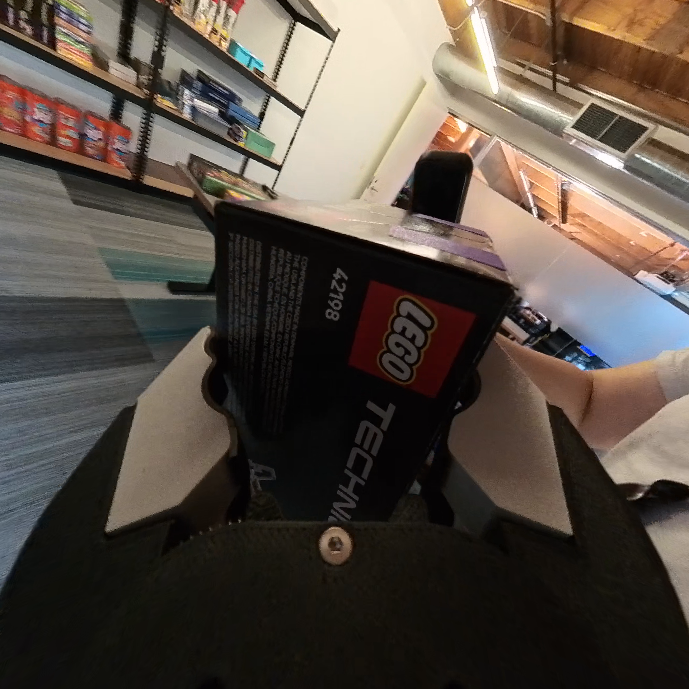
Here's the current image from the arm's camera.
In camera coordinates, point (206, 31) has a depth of 6.8 feet.
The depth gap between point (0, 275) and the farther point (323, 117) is 7.4 feet.
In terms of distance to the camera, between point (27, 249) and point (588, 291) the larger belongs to point (588, 291).
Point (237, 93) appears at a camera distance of 9.3 feet.
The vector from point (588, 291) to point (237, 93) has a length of 15.8 feet.
